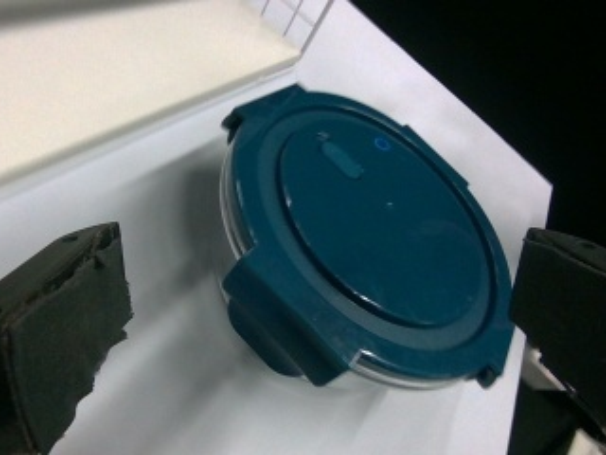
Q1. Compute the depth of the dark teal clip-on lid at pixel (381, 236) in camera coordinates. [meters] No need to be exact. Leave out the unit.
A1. 0.17

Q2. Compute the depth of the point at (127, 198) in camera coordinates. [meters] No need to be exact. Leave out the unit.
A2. 0.20

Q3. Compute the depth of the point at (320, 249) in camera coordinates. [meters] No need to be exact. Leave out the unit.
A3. 0.15

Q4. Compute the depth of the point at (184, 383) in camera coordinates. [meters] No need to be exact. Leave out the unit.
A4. 0.17

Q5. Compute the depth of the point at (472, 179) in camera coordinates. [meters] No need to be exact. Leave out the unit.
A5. 0.40

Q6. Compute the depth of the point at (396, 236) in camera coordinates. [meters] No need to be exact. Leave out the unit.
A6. 0.17

